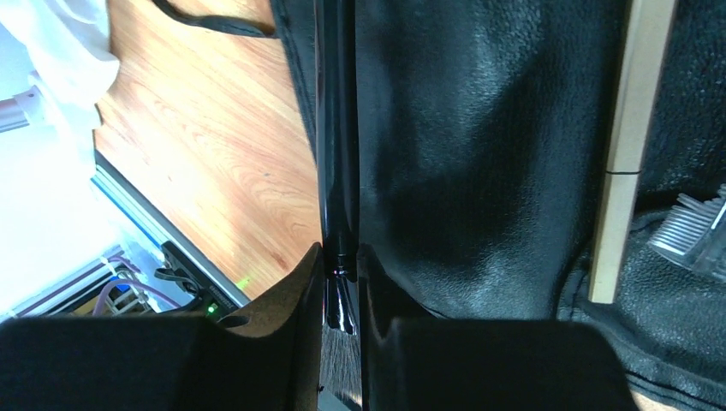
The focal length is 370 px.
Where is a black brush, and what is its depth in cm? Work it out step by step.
Pixel: (336, 110)
Opposite edges: (319, 201), (358, 201)
Apparent size = 358 - 319 = 39 px
Physical size: about 1.3 cm
Depth = focal length * physical size / apparent size = 370 * 1.3 / 39 = 12.3 cm
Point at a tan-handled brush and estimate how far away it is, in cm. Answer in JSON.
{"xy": [609, 243], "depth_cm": 9.1}
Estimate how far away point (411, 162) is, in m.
0.12
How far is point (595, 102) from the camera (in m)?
0.08
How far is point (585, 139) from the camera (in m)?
0.08
